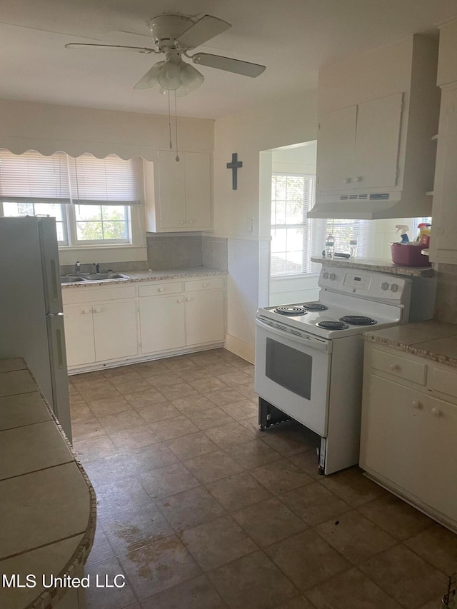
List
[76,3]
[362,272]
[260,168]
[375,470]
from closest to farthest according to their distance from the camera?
[76,3]
[375,470]
[362,272]
[260,168]

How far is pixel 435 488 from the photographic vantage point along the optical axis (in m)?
2.27

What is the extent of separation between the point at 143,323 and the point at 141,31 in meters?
2.79

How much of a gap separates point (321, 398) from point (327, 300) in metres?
0.95

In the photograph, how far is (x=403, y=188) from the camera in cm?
270

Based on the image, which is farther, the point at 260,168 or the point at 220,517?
the point at 260,168

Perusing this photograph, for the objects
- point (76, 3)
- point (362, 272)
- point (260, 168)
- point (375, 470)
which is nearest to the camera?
point (76, 3)

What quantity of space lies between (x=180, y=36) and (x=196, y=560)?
245 cm

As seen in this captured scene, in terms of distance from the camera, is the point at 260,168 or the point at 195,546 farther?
the point at 260,168

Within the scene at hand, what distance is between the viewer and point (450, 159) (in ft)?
7.84

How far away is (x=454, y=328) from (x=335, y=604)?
5.26ft

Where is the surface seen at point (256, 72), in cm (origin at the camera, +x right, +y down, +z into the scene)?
(15, -123, 242)

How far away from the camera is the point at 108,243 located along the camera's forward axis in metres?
4.97

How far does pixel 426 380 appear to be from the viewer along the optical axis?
225cm

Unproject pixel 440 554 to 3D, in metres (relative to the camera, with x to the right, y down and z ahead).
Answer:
(0.97, 1.15, 2.10)

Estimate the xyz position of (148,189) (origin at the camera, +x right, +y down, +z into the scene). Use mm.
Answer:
(-857, -1237, 4906)

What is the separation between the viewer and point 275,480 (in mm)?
2689

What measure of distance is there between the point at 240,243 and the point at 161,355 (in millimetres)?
1461

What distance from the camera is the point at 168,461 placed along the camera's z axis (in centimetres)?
289

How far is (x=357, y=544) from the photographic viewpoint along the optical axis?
2.17 meters

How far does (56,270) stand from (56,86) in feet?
6.51

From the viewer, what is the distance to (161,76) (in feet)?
7.66

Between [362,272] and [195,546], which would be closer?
[195,546]
